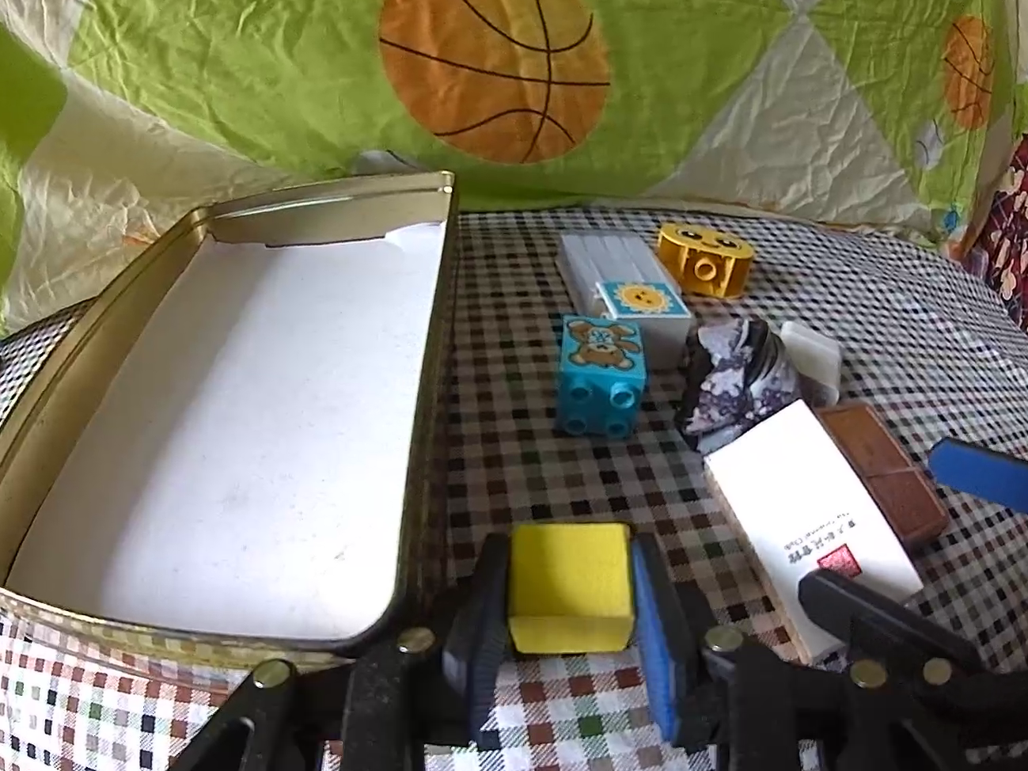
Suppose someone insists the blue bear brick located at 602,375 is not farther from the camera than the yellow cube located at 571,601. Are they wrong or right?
wrong
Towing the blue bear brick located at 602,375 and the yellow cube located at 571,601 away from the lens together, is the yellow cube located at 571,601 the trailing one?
yes
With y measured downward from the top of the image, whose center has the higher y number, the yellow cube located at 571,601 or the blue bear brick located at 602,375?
the yellow cube
